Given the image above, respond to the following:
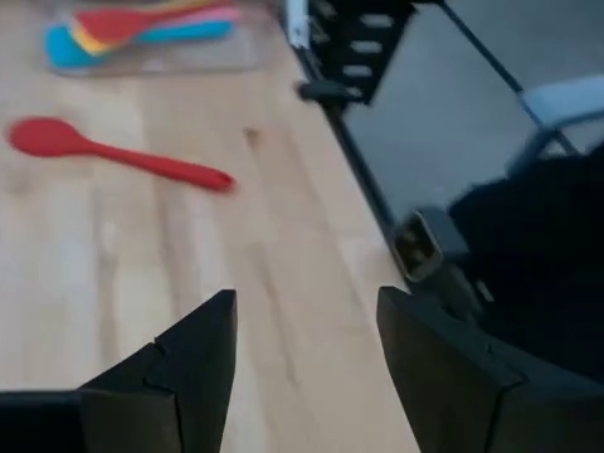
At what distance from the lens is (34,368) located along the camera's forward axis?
0.765 feet

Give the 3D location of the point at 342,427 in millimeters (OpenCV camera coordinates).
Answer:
(25, 127, 258)

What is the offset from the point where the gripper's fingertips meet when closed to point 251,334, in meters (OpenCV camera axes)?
(-0.036, 0.054, 0.169)

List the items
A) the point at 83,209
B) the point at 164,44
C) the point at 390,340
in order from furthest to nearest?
the point at 164,44
the point at 83,209
the point at 390,340

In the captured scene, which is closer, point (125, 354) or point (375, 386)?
point (125, 354)

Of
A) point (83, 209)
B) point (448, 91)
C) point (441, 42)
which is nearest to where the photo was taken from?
point (83, 209)

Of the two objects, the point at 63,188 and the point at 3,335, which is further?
the point at 63,188

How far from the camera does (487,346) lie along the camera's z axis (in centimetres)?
7.4

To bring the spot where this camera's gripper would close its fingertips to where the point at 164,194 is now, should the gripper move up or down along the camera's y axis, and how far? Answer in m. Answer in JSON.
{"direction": "up", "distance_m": 0.047}

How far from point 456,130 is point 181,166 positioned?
1.785 m

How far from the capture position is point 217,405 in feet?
0.266

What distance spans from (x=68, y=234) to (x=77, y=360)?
97 millimetres

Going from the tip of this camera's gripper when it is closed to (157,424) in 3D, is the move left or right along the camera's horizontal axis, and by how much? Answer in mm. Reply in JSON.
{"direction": "left", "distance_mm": 19}

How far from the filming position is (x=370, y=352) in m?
0.292

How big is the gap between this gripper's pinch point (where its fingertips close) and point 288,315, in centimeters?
18.9

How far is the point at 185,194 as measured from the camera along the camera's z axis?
1.097 ft

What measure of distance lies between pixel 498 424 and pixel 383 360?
0.788 feet

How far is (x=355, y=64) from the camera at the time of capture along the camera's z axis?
0.670m

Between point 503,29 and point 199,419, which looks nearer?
point 199,419

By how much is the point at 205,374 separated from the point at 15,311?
0.810ft

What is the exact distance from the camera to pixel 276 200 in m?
0.352

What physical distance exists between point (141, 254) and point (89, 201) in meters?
0.065

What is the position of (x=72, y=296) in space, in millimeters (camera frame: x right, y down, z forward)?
(-157, 48, 264)

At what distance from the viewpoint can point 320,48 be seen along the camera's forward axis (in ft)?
2.096

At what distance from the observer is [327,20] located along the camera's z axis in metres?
0.604

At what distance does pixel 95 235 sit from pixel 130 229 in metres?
0.026

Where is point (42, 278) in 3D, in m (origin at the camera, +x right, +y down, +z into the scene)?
(-0.180, 0.036, 0.265)
